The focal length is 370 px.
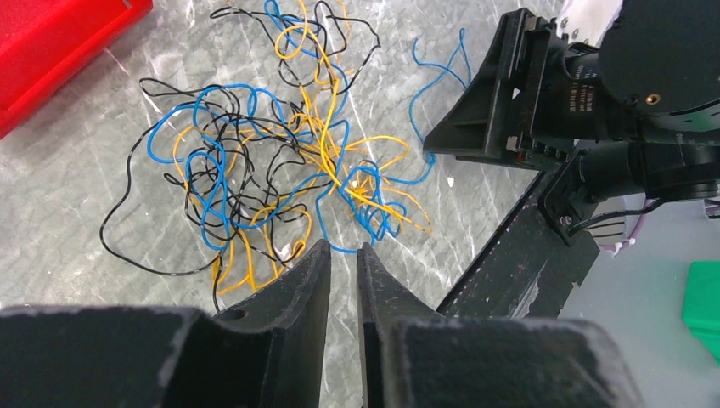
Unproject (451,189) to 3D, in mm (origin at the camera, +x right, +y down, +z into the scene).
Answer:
(90, -16, 357)

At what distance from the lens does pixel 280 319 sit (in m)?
0.073

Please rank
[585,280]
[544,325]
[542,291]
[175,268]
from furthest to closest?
[585,280]
[542,291]
[175,268]
[544,325]

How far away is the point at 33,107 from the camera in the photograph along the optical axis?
0.638 ft

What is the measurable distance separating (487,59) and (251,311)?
10.17 inches

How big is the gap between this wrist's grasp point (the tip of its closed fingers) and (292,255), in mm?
134

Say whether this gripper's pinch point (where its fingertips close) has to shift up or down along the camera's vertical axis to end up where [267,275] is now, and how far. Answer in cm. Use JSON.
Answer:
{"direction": "down", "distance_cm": 3.3}

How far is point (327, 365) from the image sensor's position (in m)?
0.275

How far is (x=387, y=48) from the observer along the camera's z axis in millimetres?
346

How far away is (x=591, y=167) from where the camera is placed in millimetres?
428

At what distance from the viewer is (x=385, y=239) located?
31.5 cm

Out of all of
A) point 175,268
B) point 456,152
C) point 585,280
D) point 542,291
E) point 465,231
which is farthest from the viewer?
point 585,280

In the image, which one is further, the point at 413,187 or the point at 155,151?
the point at 413,187

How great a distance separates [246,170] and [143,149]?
67mm

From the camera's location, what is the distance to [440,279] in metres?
0.336

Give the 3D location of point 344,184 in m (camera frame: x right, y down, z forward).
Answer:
(-0.012, -0.018, 0.303)

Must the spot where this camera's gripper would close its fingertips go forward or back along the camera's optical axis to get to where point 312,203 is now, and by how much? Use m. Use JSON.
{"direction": "forward", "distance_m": 0.138}

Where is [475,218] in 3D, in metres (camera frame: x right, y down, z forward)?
(0.116, 0.012, 0.367)

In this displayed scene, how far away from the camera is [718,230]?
62.0 cm

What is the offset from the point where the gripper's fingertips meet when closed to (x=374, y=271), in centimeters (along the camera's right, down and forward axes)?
(1.1, 0.2, -4.2)

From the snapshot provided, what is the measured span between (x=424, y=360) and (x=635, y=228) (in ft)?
1.944

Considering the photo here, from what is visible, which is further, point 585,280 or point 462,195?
point 585,280

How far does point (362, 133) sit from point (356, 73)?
5.6 centimetres

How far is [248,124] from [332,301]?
0.149 meters

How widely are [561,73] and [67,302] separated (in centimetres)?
33.7

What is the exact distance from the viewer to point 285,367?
6.1cm

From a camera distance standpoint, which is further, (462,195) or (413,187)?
(462,195)
